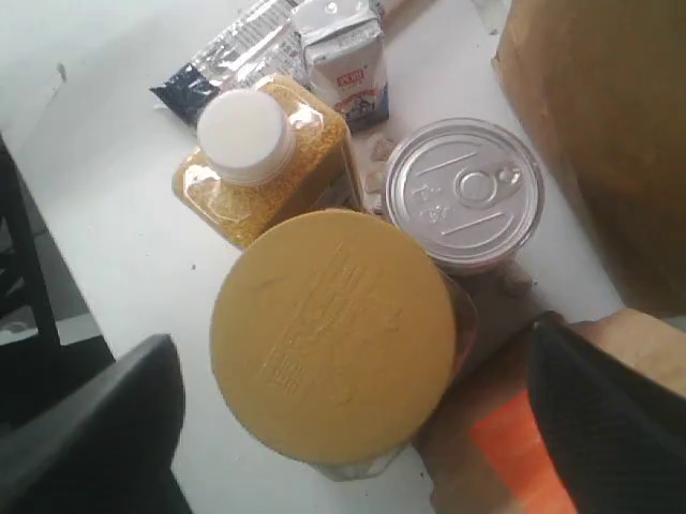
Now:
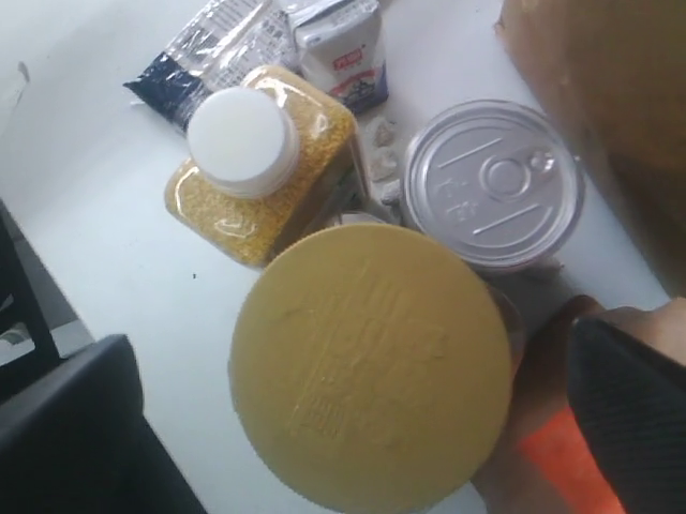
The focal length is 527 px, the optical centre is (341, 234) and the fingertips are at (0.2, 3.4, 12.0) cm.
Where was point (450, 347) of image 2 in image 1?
[404, 321]
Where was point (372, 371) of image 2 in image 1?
[333, 338]
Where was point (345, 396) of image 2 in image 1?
[308, 358]
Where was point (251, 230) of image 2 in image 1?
[244, 215]
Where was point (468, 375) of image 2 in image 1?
[417, 346]
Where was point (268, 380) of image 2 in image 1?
[242, 340]
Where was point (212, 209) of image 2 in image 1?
[213, 194]
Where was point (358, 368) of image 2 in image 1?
[321, 335]
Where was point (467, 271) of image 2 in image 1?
[426, 257]
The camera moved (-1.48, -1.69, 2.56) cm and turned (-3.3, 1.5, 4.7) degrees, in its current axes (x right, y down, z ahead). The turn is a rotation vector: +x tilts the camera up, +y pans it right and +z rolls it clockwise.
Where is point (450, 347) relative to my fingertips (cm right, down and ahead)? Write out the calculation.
In image 1: (404, 321)
Lens distortion: small
Corrected for the turn = (404, 321) rotated by (3.3, -1.5, -4.7) degrees = (395, 285)
Disparity in y = 285 − 347 = -62 px
Pixels from centre = 285 − 234 = 51 px
Depth = (focal length × move down − pixels from centre × move ahead) ÷ disparity = (527 × (-1.69) − 51 × 2.56) ÷ (-62) = (-890.63 − 130.56) ÷ (-62) = -1021.19 ÷ (-62) = 16.5 cm
Right of the camera = (x − centre x) × depth ÷ focal length = (450 − 341) × 16.5 ÷ 527 = 3.4 cm
Down from the camera = (y − centre y) × depth ÷ focal length = (347 − 234) × 16.5 ÷ 527 = 3.5 cm
From the fingertips = (right, down, depth) − fingertips = (3.4, 3.5, 16.5) − (0.2, 3.4, 12.0) = (3.2, 0.1, 4.5) cm
Between the fingers? no
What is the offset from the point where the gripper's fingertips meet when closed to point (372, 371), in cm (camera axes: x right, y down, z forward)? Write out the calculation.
In image 1: (333, 338)
Lens distortion: small
Corrected for the turn = (333, 338) rotated by (3.3, -1.5, -4.7) degrees = (327, 308)
Disparity in y = 308 − 371 = -63 px
Pixels from centre = 308 − 234 = 74 px
Depth = (focal length × move down − pixels from centre × move ahead) ÷ disparity = (527 × (-1.69) − 74 × 2.56) ÷ (-63) = (-890.63 − 189.44) ÷ (-63) = -1080.07 ÷ (-63) = 17.1 cm
Right of the camera = (x − centre x) × depth ÷ focal length = (372 − 341) × 17.1 ÷ 527 = 1.0 cm
Down from the camera = (y − centre y) × depth ÷ focal length = (371 − 234) × 17.1 ÷ 527 = 4.4 cm
From the fingertips = (right, down, depth) − fingertips = (1.0, 4.4, 17.1) − (0.2, 3.4, 12.0) = (0.8, 1.0, 5.1) cm
Between the fingers? no
